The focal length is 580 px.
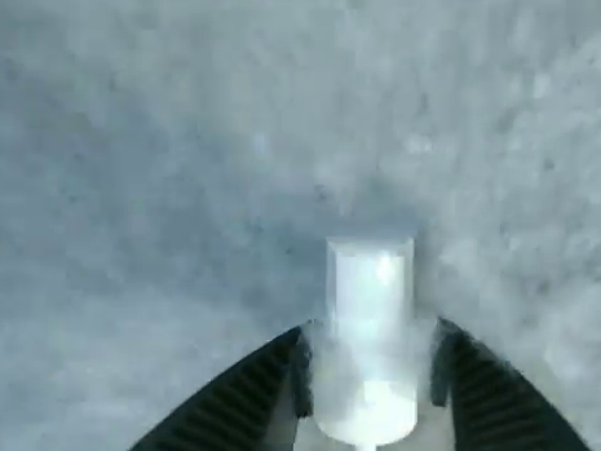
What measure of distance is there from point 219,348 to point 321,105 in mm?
61

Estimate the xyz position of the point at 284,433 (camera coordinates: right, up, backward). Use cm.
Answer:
(-0.3, -4.1, -11.2)

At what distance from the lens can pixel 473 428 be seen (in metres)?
0.093

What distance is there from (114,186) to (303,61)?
0.046 meters

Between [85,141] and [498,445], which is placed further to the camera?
[85,141]

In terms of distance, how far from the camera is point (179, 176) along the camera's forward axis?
0.121 m

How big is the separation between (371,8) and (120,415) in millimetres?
110

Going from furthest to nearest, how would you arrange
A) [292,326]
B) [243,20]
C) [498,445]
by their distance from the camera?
[292,326] → [243,20] → [498,445]

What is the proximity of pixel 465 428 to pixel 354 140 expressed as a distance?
0.057 m

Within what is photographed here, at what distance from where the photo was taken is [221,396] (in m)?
0.106

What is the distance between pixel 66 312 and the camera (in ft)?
0.444

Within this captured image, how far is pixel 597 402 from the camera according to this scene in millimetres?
134

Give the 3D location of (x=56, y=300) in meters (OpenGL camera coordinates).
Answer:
(-0.055, -0.017, -0.134)

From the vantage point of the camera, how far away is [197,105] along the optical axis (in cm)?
11.5

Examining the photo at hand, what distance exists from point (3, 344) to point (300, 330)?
7.0 cm

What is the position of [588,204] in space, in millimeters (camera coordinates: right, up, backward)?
(59, 4, -117)

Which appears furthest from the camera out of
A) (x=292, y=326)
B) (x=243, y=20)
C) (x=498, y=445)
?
(x=292, y=326)

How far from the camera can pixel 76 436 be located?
14.9 centimetres

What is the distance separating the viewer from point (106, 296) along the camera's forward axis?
133 millimetres

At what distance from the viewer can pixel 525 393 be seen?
10.0 centimetres

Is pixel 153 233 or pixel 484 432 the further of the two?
pixel 153 233

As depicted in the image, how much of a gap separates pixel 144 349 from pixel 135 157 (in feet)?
0.151

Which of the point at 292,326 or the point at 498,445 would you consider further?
the point at 292,326
